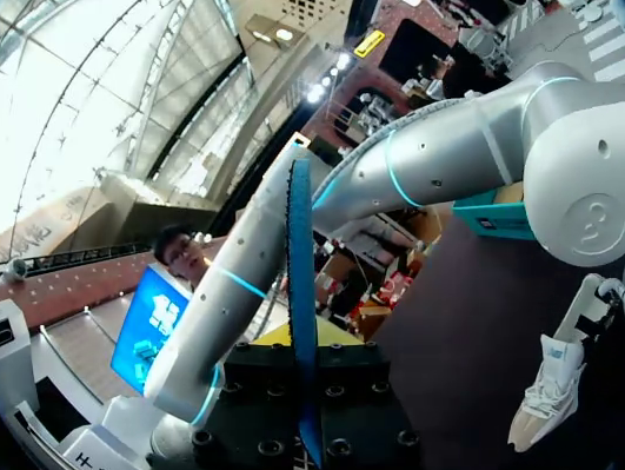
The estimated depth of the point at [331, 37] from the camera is 481 centimeters.
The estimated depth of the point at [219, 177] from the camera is 635 centimeters.
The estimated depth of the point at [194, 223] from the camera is 639 centimeters.
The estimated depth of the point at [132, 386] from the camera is 122 centimeters.
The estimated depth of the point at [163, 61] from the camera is 318 centimeters.
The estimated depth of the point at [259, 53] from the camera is 497 centimeters.
